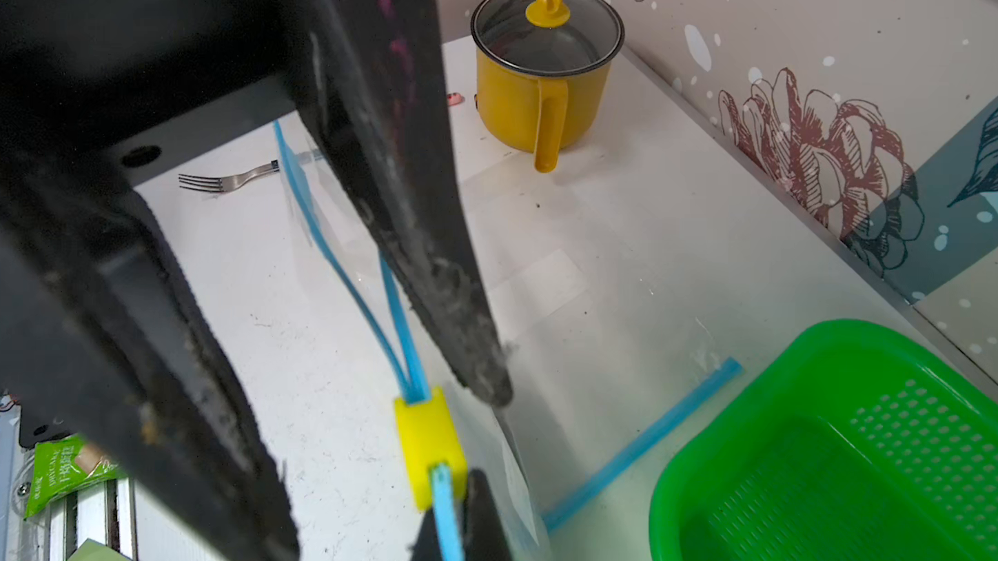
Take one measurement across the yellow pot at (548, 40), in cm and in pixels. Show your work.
Real size: about 14.7 cm
Edges: (478, 50), (601, 95)
Size in the image = sqrt((601 - 478)^2 + (95 - 50)^2) = 131 px
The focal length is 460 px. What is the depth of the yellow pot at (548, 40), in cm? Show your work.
Depth = focal length * real size / size in the image = 460 * 14.7 / 131 = 51.6 cm
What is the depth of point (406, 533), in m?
0.364
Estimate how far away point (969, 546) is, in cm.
34.5
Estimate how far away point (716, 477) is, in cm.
35.2
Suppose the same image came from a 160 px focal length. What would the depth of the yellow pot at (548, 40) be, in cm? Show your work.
Depth = focal length * real size / size in the image = 160 * 14.7 / 131 = 18.0 cm
